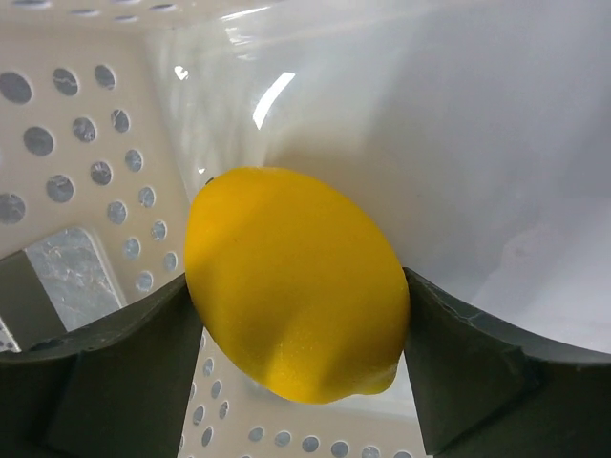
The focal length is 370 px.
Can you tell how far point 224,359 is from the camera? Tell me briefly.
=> I'd estimate 0.193m.
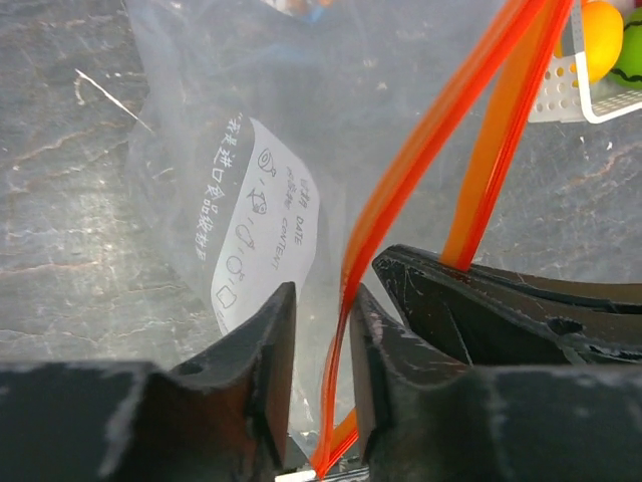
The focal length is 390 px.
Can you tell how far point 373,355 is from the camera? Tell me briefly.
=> I'd estimate 0.083m.
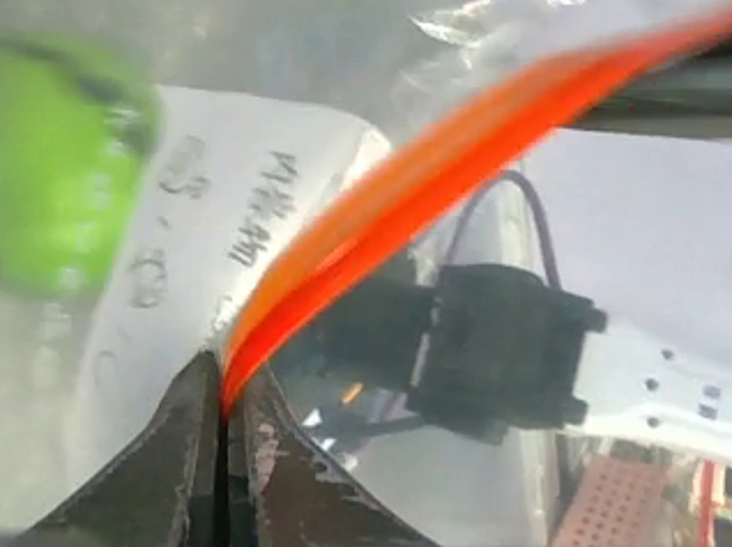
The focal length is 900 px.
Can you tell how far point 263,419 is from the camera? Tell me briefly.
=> I'd estimate 0.109m.
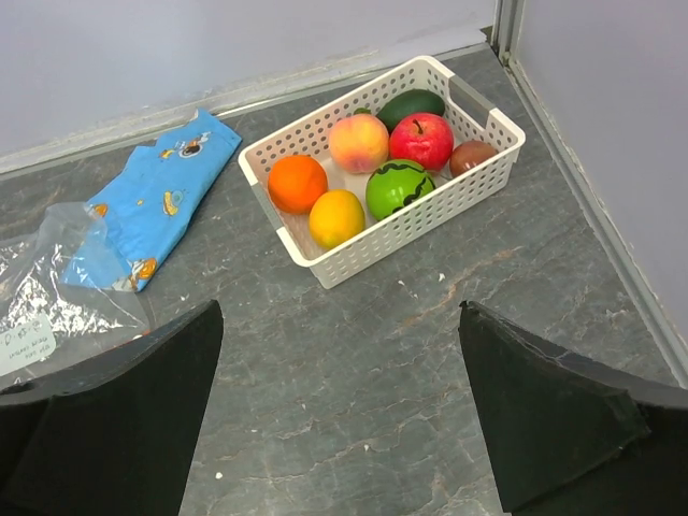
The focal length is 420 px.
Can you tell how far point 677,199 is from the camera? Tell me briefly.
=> I'd estimate 0.391m.
